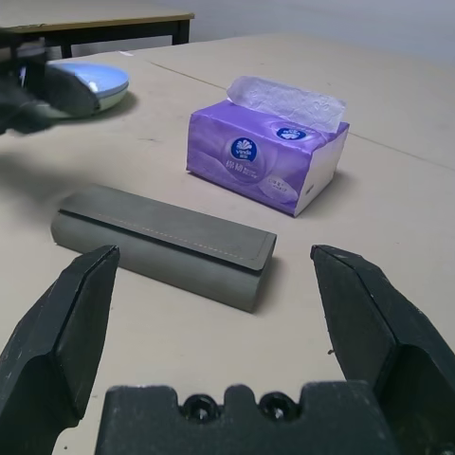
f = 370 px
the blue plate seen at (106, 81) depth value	0.60 m.
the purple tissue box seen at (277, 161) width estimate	0.08 m.
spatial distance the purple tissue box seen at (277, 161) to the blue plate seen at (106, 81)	0.38 m.
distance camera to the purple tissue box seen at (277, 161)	0.32 m.
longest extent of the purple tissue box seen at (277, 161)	0.14 m.
